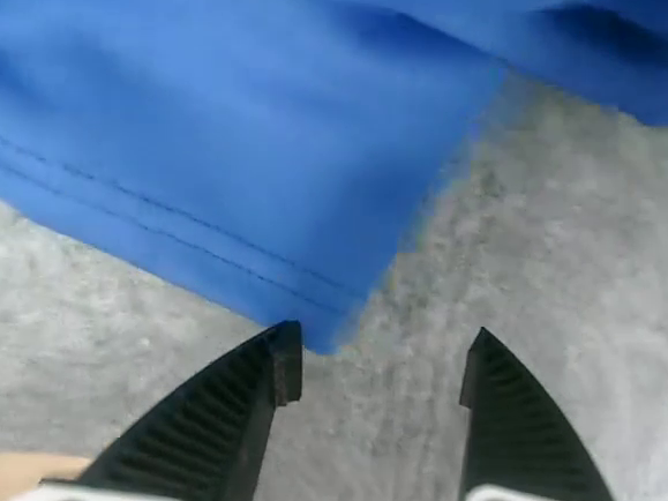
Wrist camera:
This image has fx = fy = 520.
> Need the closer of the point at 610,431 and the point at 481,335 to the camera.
point at 481,335
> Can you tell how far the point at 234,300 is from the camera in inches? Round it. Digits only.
5
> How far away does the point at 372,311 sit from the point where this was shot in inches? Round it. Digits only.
5
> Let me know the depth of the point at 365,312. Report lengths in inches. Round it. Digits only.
5
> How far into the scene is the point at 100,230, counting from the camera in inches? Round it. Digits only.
5
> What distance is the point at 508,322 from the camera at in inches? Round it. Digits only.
5
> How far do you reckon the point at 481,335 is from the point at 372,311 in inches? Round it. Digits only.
1
